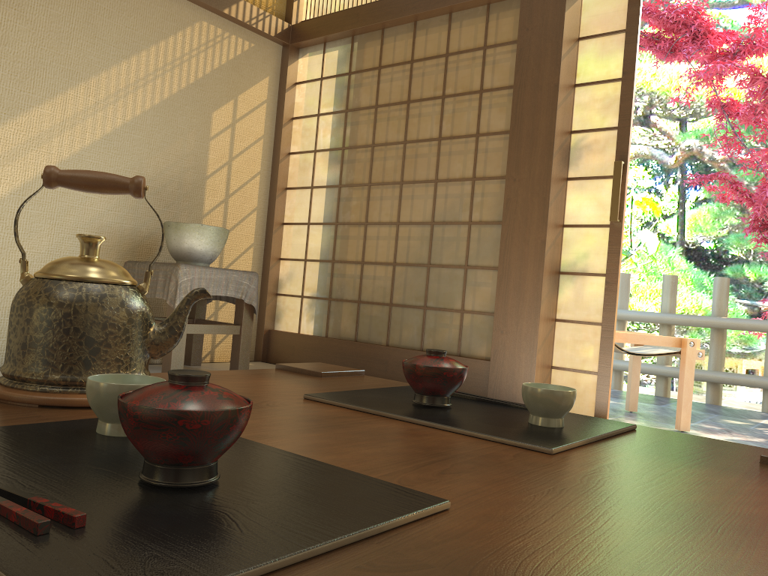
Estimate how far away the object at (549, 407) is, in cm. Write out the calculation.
Edges: (521, 395), (576, 395)
True size ≈ 7.6 cm
Apparent size = 576 - 521 = 55 px
Focal length ≈ 670 px
Depth = focal length × true size / apparent size = 670 × 7.6 / 55 = 92.6 cm
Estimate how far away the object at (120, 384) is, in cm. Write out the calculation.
Edges: (86, 381), (164, 381)
True size ≈ 7.7 cm
Apparent size = 164 - 86 = 78 px
Depth = focal length × true size / apparent size = 670 × 7.7 / 78 = 66.1 cm
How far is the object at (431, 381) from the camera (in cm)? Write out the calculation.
Edges: (403, 370), (467, 370)
True size ≈ 9.7 cm
Apparent size = 467 - 403 = 64 px
Depth = focal length × true size / apparent size = 670 × 9.7 / 64 = 101.5 cm
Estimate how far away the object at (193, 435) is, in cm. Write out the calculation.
Edges: (118, 414), (250, 414)
True size ≈ 10.2 cm
Apparent size = 250 - 118 = 132 px
Depth = focal length × true size / apparent size = 670 × 10.2 / 132 = 51.8 cm
